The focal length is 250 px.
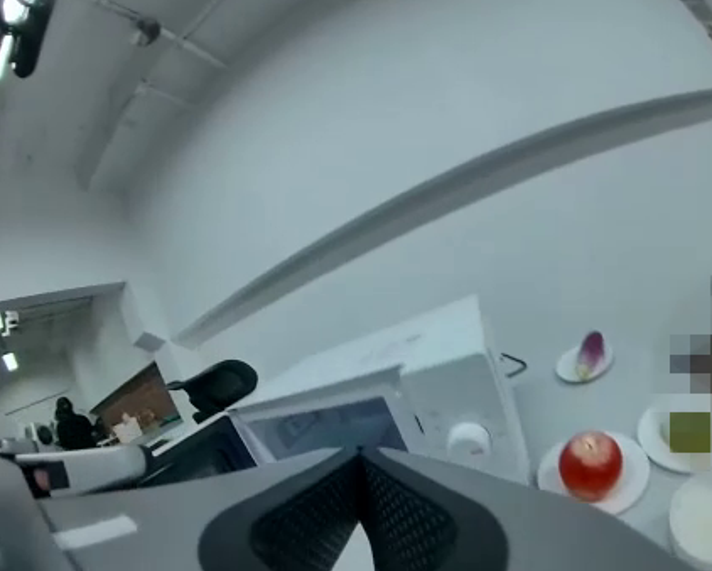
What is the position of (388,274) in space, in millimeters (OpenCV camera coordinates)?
(177, -61, 1379)

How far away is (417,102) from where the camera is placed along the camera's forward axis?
1.113m

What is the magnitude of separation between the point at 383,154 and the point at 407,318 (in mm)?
845

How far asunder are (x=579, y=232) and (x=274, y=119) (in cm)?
177.4

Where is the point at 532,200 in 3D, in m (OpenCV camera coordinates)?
(0.857, -0.446, 1.091)

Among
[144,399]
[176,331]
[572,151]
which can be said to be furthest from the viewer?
[144,399]

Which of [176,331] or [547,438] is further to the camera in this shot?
[176,331]

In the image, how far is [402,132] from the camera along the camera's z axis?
115.5 cm

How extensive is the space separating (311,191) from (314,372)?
116.9cm

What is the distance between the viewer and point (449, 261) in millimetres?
1259

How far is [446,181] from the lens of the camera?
1203 millimetres

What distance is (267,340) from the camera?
1.713 metres

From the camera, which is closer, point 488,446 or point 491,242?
point 488,446

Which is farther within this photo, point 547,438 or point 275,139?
point 275,139

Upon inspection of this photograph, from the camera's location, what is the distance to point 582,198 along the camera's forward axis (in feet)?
3.245

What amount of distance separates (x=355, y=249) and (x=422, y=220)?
400 mm

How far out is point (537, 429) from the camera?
0.336 meters

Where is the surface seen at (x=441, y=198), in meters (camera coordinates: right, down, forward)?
(0.429, -0.453, 1.255)

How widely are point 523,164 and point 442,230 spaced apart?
1.771ft

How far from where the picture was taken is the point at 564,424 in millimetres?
311

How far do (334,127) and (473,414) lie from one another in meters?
1.457

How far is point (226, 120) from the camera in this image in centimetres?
152.9

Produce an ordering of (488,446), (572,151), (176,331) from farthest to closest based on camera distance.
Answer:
(176,331) → (572,151) → (488,446)
